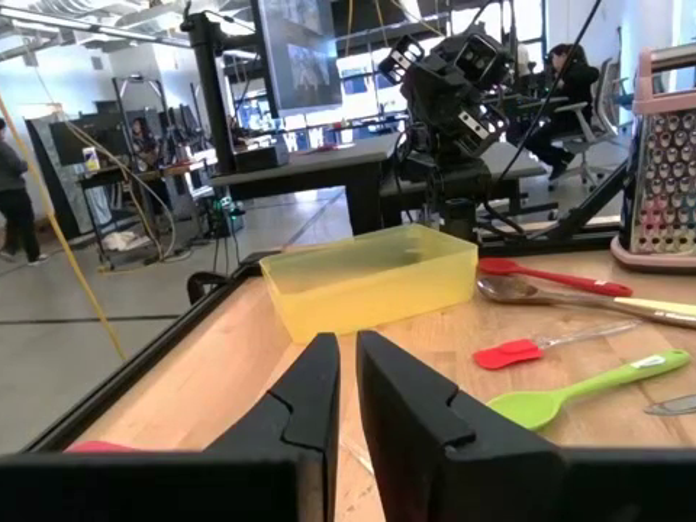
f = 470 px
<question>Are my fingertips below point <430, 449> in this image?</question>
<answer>no</answer>
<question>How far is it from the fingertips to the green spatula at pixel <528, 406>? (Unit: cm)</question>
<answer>31.5</answer>
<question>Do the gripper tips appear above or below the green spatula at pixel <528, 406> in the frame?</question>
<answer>above</answer>
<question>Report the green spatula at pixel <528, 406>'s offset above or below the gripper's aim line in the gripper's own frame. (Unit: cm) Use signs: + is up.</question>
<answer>-17.0</answer>
